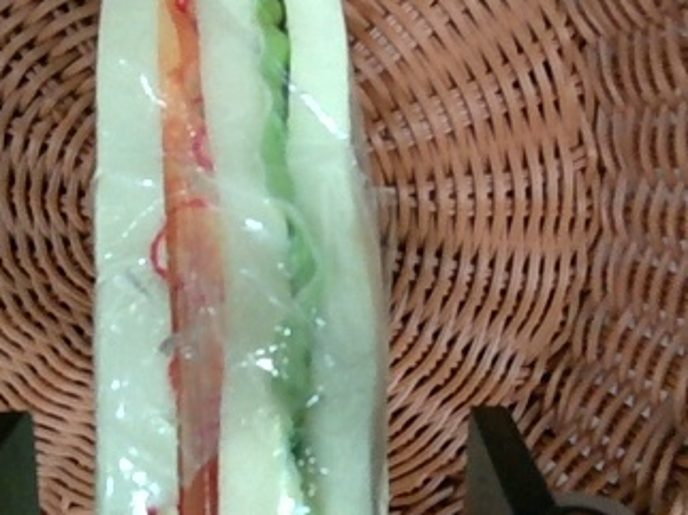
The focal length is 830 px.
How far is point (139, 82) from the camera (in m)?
0.15
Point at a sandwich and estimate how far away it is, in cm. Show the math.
Location: (238, 287)
Edges: (95, 285), (381, 285)
Span in the image = 381 − 95 = 286 px
Real span ≈ 4.8 cm
Depth = focal length × real span / span in the image = 830 × 4.8 / 286 = 13.9 cm
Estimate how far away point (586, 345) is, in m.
0.23
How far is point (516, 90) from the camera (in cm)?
21.4
